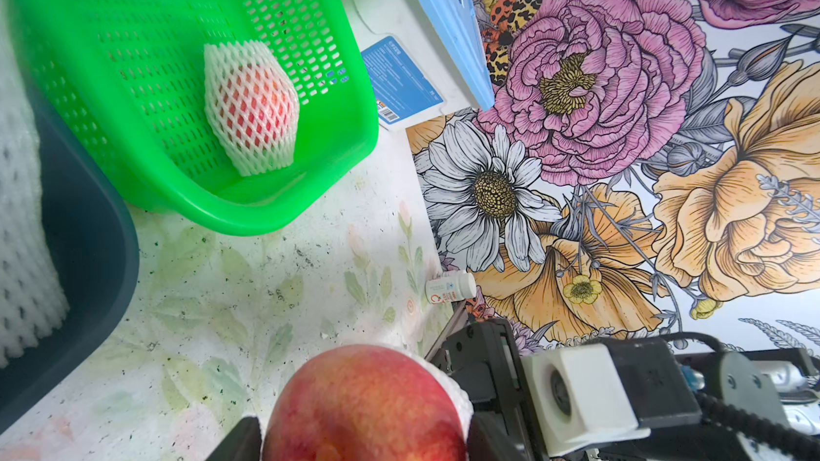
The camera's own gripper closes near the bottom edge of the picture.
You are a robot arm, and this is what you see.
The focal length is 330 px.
| finger alignment to the green basket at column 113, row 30 | 18 centimeters left / 11 centimeters up |
